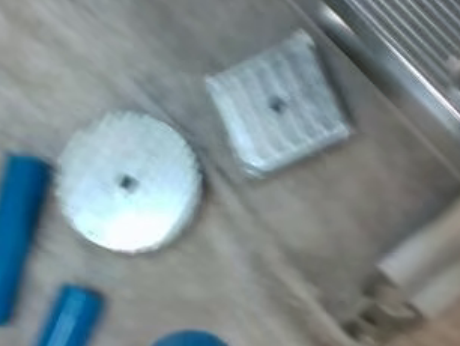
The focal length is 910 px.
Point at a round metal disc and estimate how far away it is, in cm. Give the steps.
Pixel: (128, 176)
Edge pixels: (57, 182), (200, 182)
Apparent size = 200 − 57 = 143 px
True size ≈ 5.0 cm
Distance from the camera = focal length × true size / apparent size = 910 × 5.0 / 143 = 31.8 cm
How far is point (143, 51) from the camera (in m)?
0.344
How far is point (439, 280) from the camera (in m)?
0.307
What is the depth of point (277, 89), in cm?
31.2
